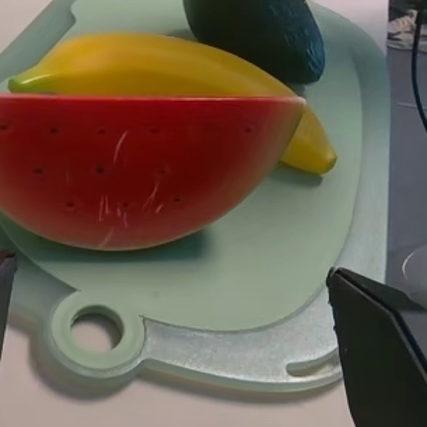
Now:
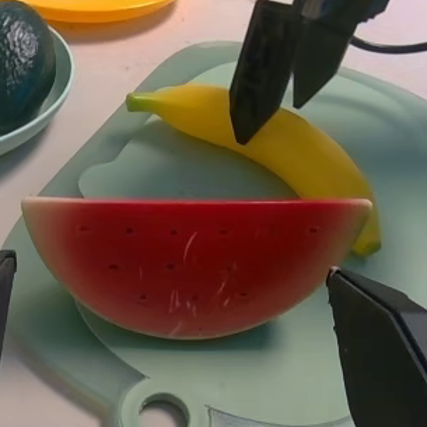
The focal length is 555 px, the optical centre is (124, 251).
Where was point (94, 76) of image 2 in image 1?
out of view
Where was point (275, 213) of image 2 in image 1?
[209, 110]
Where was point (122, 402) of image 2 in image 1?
[52, 317]
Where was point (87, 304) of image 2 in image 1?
[10, 214]
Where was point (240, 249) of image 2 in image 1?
[172, 150]
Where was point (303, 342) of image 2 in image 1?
[235, 251]
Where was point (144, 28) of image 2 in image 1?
out of view
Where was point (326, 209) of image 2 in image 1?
[261, 106]
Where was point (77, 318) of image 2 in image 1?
[0, 233]
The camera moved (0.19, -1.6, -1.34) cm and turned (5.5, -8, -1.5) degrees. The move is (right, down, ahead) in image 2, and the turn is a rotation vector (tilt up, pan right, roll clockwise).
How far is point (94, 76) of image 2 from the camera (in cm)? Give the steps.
In image 1: out of view, so can't triangulate
Estimated depth ~ 39.8 cm
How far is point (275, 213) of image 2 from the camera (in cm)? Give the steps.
In image 1: (209, 110)
Lens distortion: small
With the camera's turn undone = (209, 110) rotated by (-5.5, 8, 1.5) degrees = (291, 165)
Parallax in y = 165 - 213 = -48 px
Pixels from centre = 165 - 251 = -86 px
Depth = (focal length * move down - pixels from centre * move ahead) / parallax = (555 * (-1.6) - (-86) * (-1.34)) / (-48) = (-888 - 115.24) / (-48) = -1003.24 / (-48) = 20.9 cm
